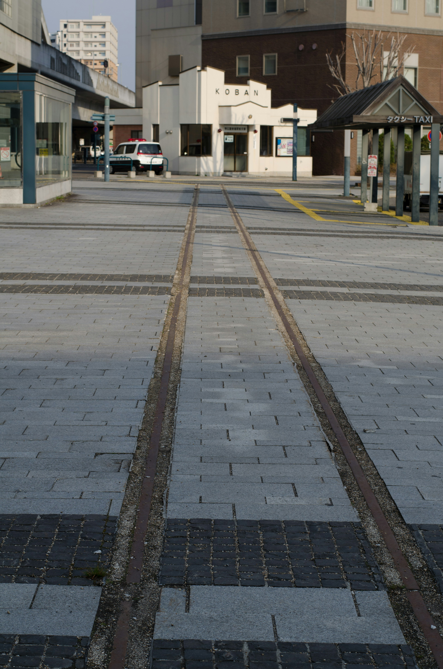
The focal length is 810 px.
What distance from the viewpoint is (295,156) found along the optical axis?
150 ft

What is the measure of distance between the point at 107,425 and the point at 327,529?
1.90 meters

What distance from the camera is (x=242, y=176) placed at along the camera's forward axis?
5100cm

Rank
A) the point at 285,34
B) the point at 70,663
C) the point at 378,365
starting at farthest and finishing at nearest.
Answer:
the point at 285,34
the point at 378,365
the point at 70,663

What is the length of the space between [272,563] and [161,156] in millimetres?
45420

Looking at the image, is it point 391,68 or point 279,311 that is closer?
point 279,311

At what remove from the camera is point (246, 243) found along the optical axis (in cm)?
1600

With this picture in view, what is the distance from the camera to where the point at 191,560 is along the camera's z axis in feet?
11.7

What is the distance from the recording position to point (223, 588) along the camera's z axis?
3.34 m

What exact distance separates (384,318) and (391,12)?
169 ft

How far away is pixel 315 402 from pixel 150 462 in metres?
1.66

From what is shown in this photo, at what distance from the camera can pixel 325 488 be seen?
4.37 m

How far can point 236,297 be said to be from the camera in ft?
32.8

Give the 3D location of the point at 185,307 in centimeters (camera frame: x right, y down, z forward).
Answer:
(-41, -31, 932)

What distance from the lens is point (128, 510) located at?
4.08 meters

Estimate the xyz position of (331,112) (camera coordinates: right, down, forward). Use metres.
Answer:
(3.57, -7.18, 26.08)

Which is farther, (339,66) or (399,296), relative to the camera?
(339,66)

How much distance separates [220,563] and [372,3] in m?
56.5

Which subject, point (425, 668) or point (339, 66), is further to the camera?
point (339, 66)

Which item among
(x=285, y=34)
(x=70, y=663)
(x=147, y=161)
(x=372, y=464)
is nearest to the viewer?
(x=70, y=663)

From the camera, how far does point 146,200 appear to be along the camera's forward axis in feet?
88.9

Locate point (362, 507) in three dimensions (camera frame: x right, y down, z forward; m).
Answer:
(0.73, 0.90, 4.18)

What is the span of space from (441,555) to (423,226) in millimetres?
17940
